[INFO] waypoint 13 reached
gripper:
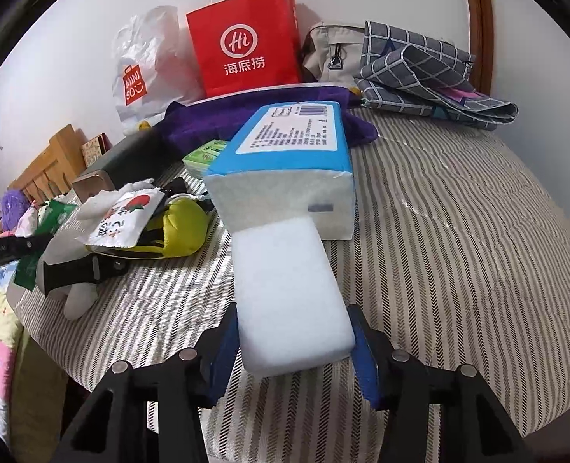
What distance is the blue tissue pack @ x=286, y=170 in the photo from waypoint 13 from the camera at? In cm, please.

12.7 cm

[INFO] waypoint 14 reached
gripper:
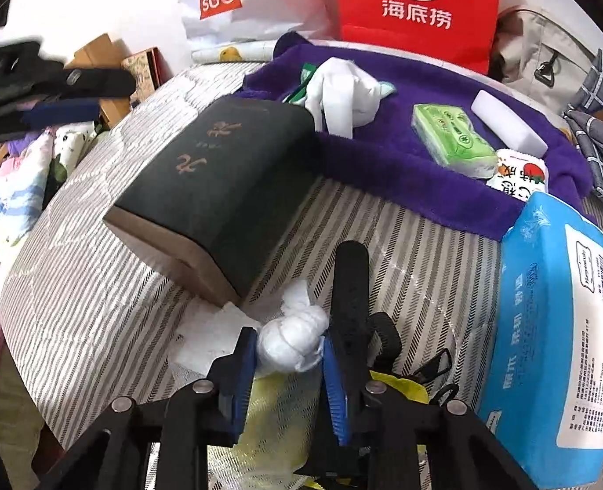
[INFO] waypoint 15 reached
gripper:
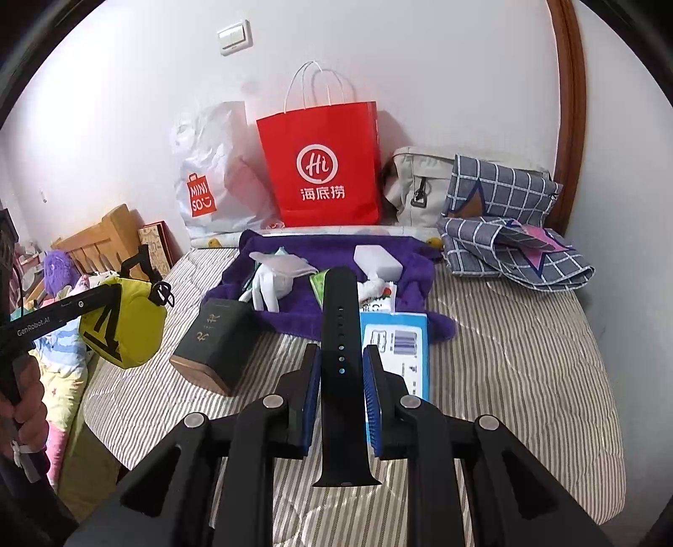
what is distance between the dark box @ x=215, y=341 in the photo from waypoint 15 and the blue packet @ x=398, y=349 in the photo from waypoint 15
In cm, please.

21.8 cm

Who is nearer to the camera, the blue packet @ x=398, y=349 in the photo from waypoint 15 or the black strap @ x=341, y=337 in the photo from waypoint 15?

the black strap

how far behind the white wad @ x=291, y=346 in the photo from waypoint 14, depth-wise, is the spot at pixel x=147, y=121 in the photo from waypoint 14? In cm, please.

19.4 cm

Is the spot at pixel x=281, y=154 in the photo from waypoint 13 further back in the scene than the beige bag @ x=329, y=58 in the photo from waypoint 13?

no

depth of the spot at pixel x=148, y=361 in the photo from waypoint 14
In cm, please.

14.0 cm

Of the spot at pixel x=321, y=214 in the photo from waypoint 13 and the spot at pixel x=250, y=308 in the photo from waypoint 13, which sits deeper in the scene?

the spot at pixel x=321, y=214 in the photo from waypoint 13

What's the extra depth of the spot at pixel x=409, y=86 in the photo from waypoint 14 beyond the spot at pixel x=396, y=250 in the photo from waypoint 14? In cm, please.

9.5 cm

